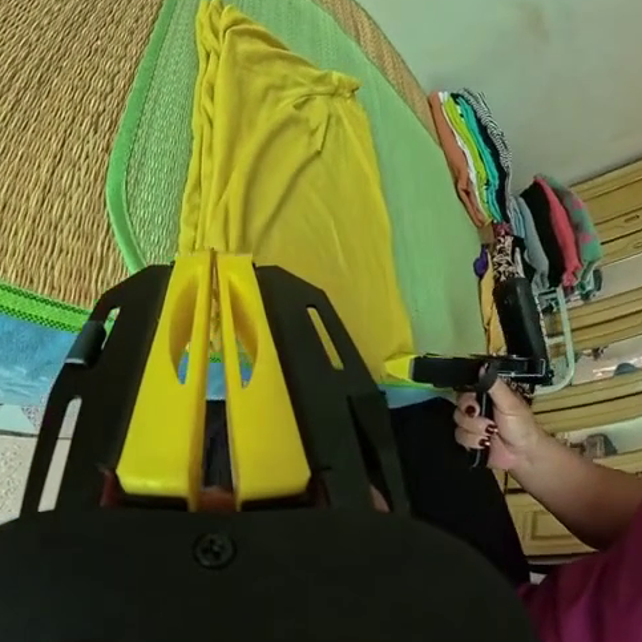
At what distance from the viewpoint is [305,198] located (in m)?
0.443

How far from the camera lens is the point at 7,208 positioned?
0.180 meters

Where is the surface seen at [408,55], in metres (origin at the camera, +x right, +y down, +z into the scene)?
(0.404, -0.992, 1.226)

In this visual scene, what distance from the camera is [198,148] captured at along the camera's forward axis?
1.076 ft

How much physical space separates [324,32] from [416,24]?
655 mm

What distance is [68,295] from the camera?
0.214 m

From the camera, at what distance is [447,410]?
0.722m

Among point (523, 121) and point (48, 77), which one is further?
point (523, 121)

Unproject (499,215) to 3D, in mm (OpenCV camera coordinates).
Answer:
(749, -396, 1448)

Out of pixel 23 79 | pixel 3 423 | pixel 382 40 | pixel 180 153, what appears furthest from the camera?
pixel 382 40

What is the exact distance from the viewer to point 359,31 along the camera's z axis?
3.008ft

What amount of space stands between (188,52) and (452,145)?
1187 millimetres

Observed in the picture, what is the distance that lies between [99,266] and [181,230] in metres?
0.084

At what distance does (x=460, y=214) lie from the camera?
126.4 centimetres

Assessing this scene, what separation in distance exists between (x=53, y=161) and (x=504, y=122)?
1.936 metres

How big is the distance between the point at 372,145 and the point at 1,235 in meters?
0.637

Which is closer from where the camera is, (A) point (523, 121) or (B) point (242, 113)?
(B) point (242, 113)

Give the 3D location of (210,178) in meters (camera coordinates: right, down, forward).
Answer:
(-0.102, -0.137, 0.329)

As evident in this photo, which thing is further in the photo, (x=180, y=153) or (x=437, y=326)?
(x=437, y=326)

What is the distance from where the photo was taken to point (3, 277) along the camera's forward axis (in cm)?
17.5

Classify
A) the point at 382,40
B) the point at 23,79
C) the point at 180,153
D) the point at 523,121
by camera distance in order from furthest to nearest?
the point at 523,121, the point at 382,40, the point at 180,153, the point at 23,79

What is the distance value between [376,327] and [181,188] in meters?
0.314

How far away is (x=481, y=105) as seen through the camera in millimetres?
1262
